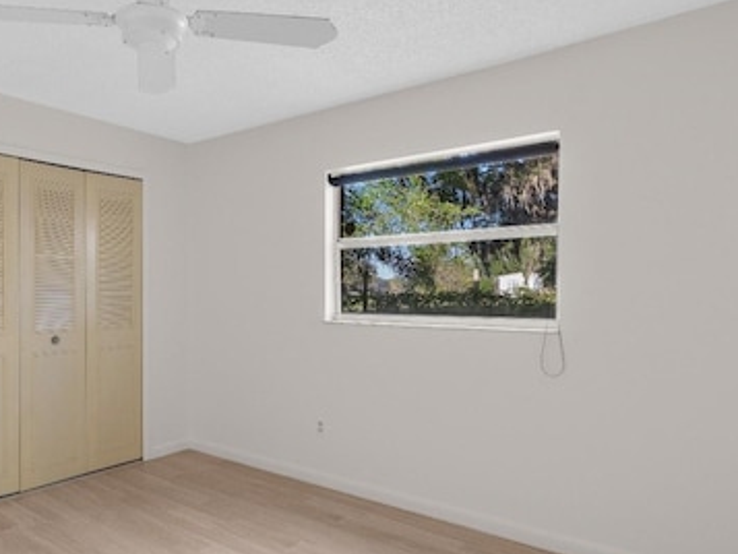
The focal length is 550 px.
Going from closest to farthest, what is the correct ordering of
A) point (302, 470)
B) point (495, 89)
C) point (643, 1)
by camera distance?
point (643, 1) → point (495, 89) → point (302, 470)

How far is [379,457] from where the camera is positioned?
3.49m

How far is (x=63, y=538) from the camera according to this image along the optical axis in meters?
2.60

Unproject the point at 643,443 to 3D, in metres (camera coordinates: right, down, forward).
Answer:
(1.21, 0.76, 2.77)

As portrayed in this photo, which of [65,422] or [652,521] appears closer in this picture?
[652,521]

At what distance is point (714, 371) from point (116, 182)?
3671 mm

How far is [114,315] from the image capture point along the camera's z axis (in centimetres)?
381

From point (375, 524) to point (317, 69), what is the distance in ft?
8.36

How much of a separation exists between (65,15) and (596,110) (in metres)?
2.40

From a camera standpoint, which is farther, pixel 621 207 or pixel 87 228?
pixel 87 228

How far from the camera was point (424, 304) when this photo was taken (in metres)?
3.56

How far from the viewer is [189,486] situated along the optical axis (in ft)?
11.4

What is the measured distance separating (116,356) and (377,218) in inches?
84.9

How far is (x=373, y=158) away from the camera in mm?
3536

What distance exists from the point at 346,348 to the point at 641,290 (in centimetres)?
167

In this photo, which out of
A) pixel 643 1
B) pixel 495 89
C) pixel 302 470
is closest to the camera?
pixel 643 1

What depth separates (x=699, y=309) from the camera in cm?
267

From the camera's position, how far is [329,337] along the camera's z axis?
3.70 metres

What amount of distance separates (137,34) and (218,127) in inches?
93.6

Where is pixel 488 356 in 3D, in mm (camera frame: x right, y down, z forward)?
(614, 437, 3159)

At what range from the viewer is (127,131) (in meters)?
3.89

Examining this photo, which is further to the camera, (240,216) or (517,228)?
(240,216)

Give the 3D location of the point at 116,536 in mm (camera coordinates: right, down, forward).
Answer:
(-1337, 1376, 2680)
